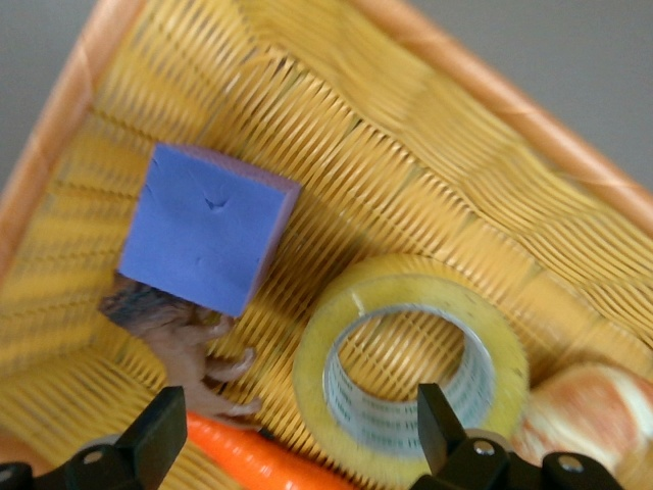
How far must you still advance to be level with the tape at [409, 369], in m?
0.063

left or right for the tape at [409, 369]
right

